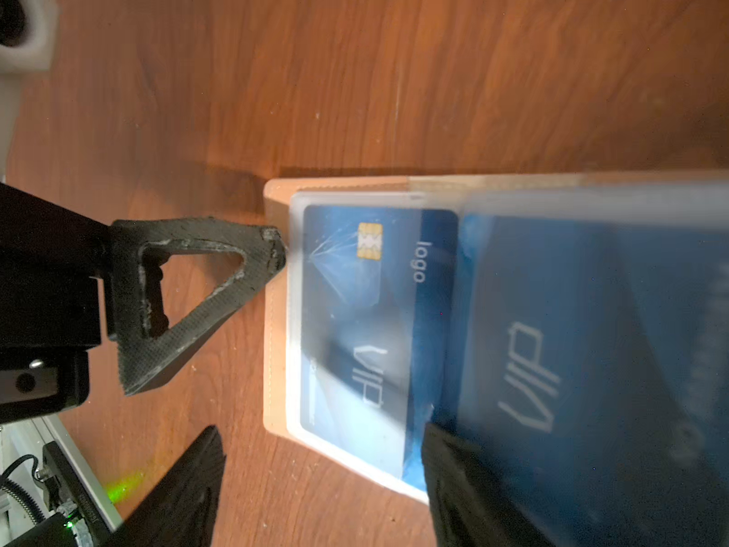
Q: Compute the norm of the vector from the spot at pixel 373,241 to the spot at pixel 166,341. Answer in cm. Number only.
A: 9.2
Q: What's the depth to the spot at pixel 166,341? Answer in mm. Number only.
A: 116
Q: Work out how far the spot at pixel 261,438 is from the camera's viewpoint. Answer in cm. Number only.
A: 14.9
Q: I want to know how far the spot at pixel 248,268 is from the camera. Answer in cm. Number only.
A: 10.8
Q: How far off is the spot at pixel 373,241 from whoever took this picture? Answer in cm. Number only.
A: 9.8
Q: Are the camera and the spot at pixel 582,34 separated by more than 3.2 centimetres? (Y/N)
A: Y
